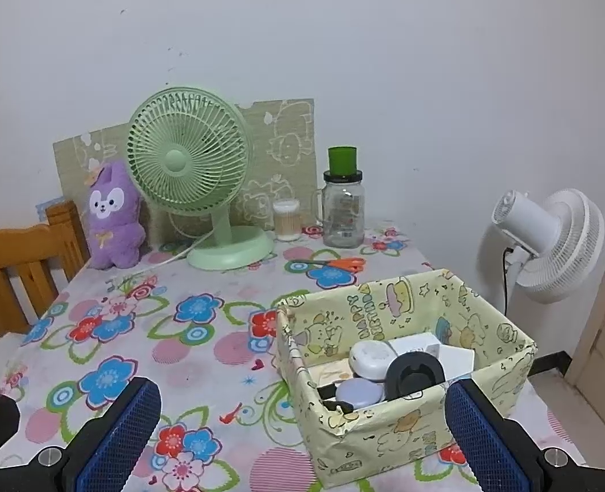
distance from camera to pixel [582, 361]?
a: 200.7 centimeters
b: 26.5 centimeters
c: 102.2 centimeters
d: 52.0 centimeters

c

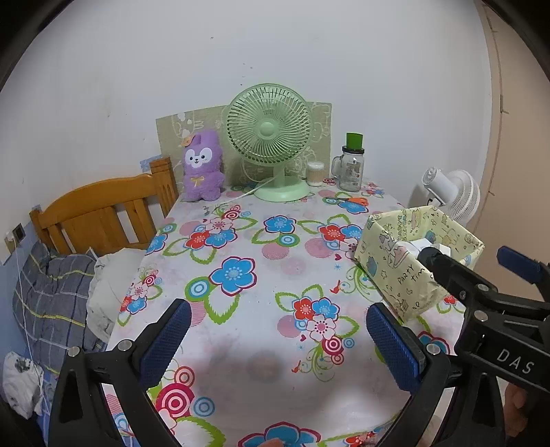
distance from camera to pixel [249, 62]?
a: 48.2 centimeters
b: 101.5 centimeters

a

